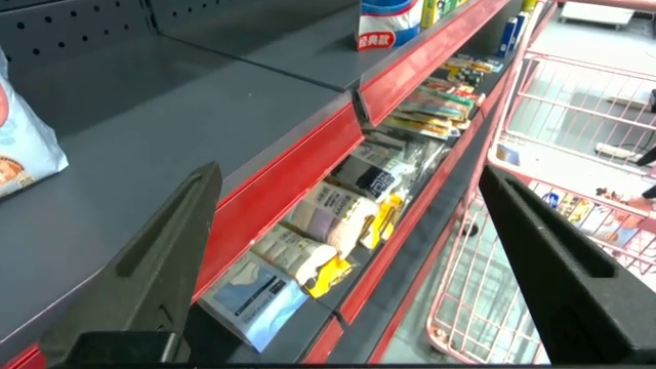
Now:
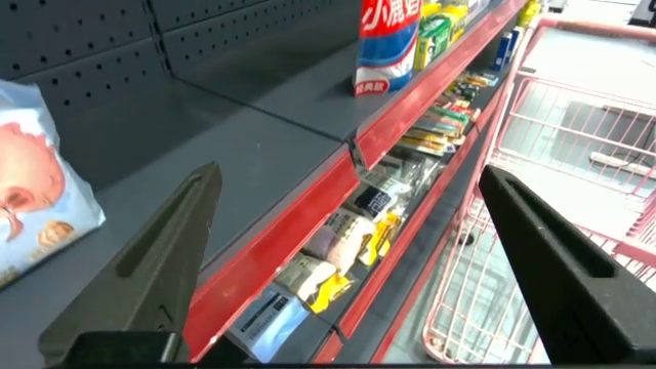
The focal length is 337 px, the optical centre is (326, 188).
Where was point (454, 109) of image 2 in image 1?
[458, 94]
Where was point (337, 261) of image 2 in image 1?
[338, 244]
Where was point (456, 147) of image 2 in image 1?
[461, 131]
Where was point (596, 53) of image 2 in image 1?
[599, 46]
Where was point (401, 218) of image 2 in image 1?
[405, 200]
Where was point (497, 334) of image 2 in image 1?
[504, 325]
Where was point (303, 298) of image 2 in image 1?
[302, 282]
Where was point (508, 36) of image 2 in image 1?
[514, 21]
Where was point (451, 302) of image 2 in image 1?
[455, 293]
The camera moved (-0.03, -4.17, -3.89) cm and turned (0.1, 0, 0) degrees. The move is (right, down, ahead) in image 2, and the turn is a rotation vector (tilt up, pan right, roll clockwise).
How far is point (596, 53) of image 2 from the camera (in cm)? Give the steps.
Match in image 1: (599, 46)
Lens distortion: small
Without the rotation = (599, 46) rotated by (-0.1, 0, 0) degrees = (599, 47)
Parallax in y = 47 - 53 = -6 px, too small to triangulate
Depth ≈ 292.7 cm
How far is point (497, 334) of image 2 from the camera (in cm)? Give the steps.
Match in image 1: (504, 325)
Lens distortion: small
Without the rotation = (504, 325) rotated by (-0.1, 0, 0) degrees = (504, 326)
Parallax in y = 326 - 334 = -8 px, too small to triangulate
Depth ≈ 110.5 cm
